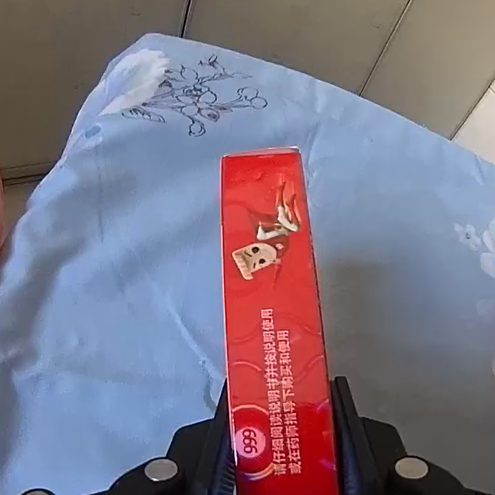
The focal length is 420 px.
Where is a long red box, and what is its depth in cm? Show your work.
Pixel: (277, 372)
Opposite edges: (230, 410), (330, 400)
Size in the image = sqrt((330 - 230)^2 + (410 - 400)^2) = 100 px
True size: about 2.3 cm
Distance = focal length * true size / size in the image = 420 * 2.3 / 100 = 9.7 cm
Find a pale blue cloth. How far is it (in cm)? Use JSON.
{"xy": [94, 344], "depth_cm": 14.8}
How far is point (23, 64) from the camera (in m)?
0.491
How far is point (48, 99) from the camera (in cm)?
56.8
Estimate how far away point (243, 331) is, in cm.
9.9
